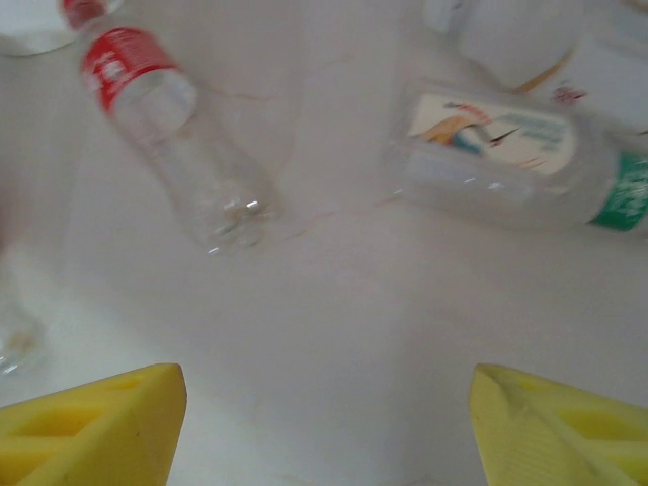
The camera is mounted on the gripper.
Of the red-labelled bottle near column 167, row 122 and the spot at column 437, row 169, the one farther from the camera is the red-labelled bottle near column 167, row 122.
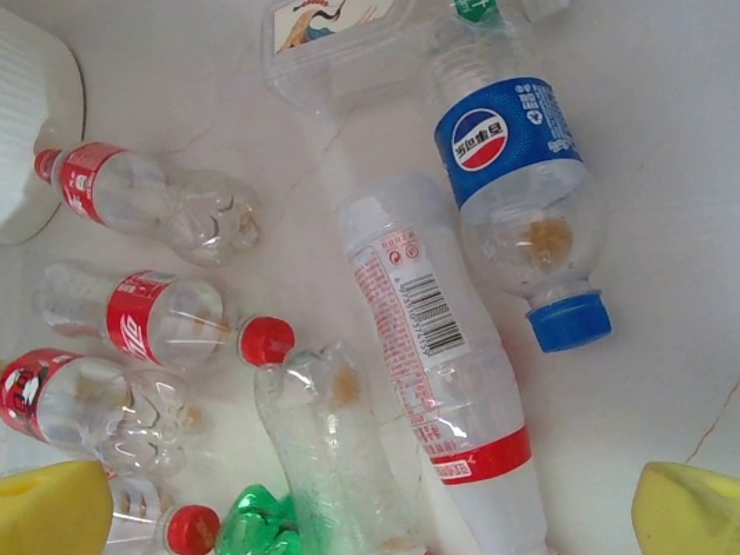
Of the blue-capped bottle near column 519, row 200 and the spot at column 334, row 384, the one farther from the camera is the spot at column 334, row 384.
